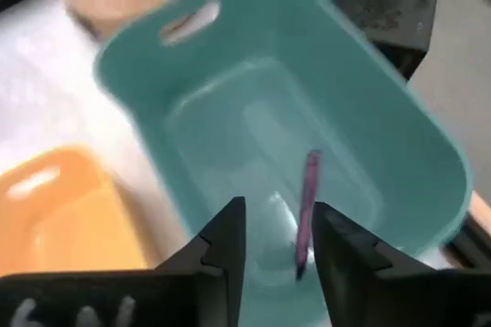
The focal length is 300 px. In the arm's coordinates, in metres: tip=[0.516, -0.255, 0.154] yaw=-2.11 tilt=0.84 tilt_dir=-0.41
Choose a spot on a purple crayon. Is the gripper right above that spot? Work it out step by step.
Purple crayon: at (305, 211)
Where the gripper would land: (288, 260)
Gap right in the image ≈ 0.013 m
Gap up in the image ≈ 0.035 m
Image right, in the arm's axes = (cos(yaw), sin(yaw)) = (cos(-2.11), sin(-2.11)) = (-0.513, -0.858)
Image up, in the arm's axes = (-sin(yaw), cos(yaw)) = (0.858, -0.513)
Move = gap right × image right + gap up × image up = 0.013 × (-0.513, -0.858) + 0.035 × (0.858, -0.513) = (0.023, -0.029) m
Target = tip + move = (0.516, -0.255) + (0.023, -0.029) = (0.539, -0.284) m
Distance to move = √(0.023² + (-0.029)²) = 0.037 m
Lined up (within 0.02 m)? 0.037 ≥ 0.02, so no
